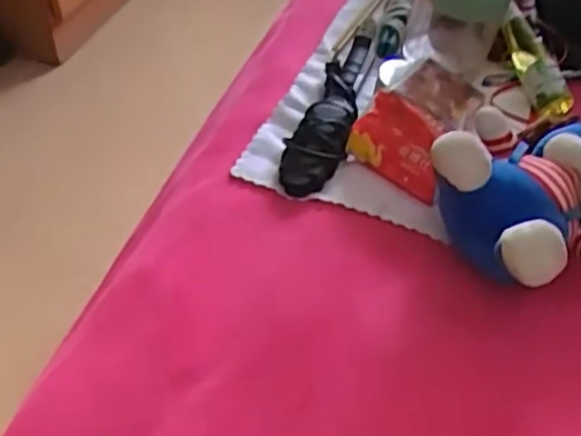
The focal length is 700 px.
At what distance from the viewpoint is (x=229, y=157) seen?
773 mm

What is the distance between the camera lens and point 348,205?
0.72 metres

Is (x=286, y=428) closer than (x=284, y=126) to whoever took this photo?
Yes

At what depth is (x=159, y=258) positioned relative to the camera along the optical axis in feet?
2.27

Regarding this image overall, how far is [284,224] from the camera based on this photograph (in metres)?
0.72

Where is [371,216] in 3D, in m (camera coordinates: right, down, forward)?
(0.082, -0.001, 0.708)

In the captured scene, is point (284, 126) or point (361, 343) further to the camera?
point (284, 126)

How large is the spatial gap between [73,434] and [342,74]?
48.5 centimetres

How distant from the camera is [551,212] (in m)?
0.62

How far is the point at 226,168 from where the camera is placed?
2.515 feet

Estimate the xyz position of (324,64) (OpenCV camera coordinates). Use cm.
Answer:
(4.2, -18.9, 86.7)

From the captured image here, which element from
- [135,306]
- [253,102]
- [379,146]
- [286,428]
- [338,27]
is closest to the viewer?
[286,428]

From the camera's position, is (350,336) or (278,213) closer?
(350,336)

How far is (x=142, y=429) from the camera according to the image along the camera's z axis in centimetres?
58.8

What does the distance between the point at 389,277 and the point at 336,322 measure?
73mm

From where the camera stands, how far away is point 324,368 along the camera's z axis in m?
0.61

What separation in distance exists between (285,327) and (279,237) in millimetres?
118

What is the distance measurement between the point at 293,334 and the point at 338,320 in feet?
0.15

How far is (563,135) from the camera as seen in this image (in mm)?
666

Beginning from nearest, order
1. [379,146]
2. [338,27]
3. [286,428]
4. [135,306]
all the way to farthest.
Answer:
1. [286,428]
2. [135,306]
3. [379,146]
4. [338,27]

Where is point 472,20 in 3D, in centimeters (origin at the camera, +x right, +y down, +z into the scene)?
(21.9, -23.7, 84.7)

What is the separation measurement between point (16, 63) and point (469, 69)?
1.33 metres

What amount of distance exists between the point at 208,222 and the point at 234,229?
0.03 metres
